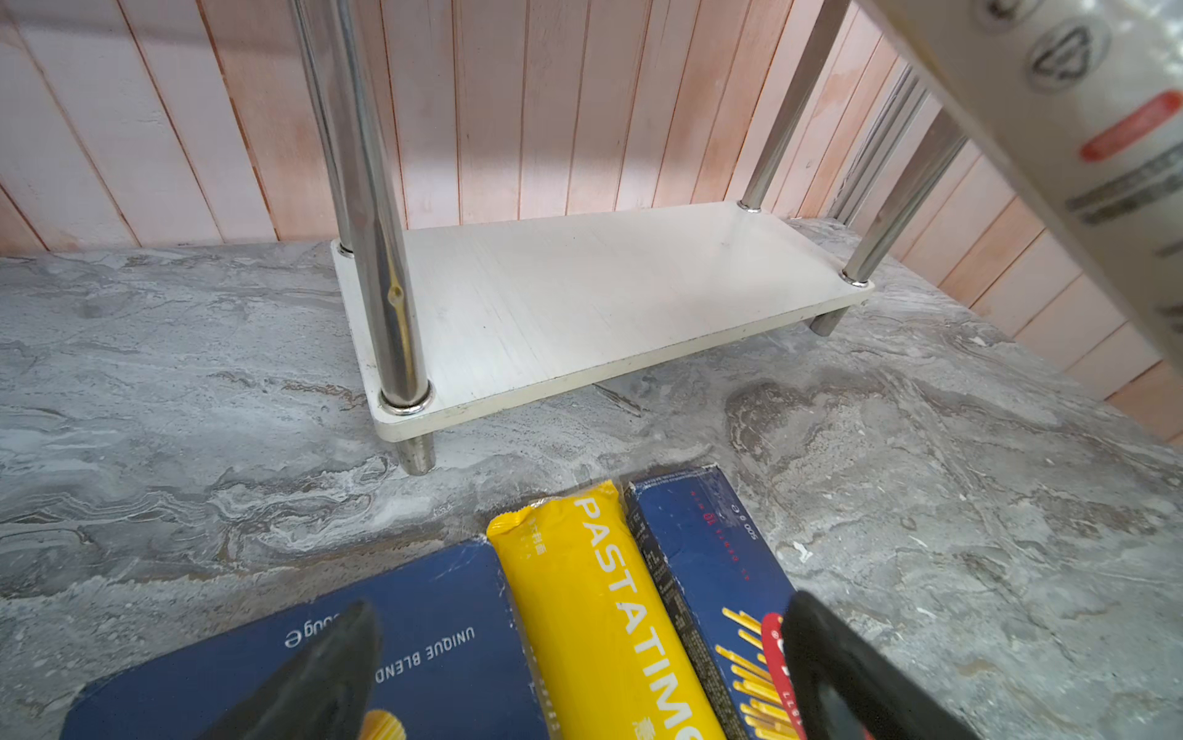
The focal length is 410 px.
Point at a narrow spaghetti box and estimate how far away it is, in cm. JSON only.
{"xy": [724, 589], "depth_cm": 22.5}
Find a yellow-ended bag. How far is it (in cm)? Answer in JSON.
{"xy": [613, 664], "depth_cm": 20.2}
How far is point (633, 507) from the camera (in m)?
0.27
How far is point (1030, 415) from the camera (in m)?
0.45
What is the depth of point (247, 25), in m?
0.36
